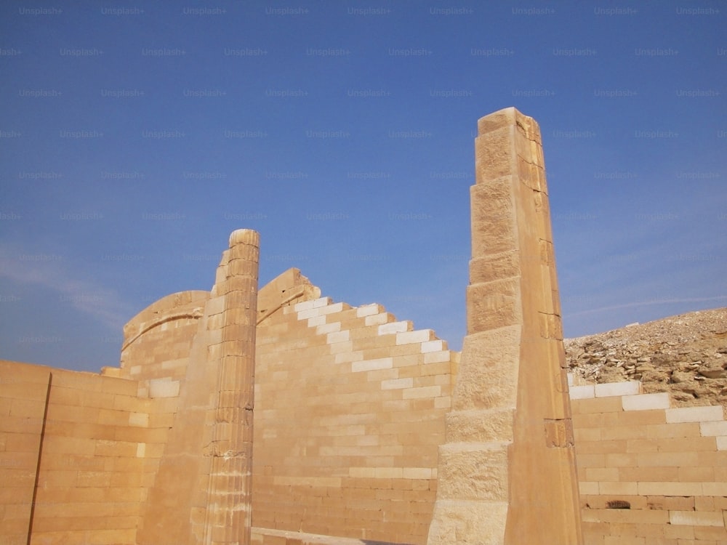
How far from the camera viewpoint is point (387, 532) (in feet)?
39.2

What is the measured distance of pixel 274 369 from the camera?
15.2 meters

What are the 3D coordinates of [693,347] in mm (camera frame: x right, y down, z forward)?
(7309, 1664, 14359)

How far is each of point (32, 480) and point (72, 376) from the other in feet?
5.39

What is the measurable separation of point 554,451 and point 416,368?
6.90 metres

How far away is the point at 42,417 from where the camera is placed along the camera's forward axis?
9.94 metres

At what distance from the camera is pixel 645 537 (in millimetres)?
9297

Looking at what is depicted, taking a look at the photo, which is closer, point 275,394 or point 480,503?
point 480,503

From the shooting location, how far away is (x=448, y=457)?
532 centimetres

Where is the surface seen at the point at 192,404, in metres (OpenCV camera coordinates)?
(-2.87, 2.21, 10.87)

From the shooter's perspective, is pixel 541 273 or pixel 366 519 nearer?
pixel 541 273

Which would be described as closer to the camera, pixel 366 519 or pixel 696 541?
pixel 696 541

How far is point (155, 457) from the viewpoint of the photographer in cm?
1118

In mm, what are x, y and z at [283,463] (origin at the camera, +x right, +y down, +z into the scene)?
(-1759, 4180, 14219)

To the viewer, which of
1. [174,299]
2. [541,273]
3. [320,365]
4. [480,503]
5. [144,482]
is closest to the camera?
[480,503]

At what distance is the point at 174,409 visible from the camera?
11.2 meters

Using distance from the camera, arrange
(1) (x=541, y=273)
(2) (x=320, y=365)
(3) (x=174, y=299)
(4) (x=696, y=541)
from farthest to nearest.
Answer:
(3) (x=174, y=299) > (2) (x=320, y=365) > (4) (x=696, y=541) > (1) (x=541, y=273)

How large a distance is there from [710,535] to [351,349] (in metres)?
7.20

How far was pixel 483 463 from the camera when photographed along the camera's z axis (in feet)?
16.6

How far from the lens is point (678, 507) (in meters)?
9.12

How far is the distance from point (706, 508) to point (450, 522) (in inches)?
225

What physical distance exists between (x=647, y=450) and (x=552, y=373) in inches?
192

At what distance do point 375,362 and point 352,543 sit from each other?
3.61m
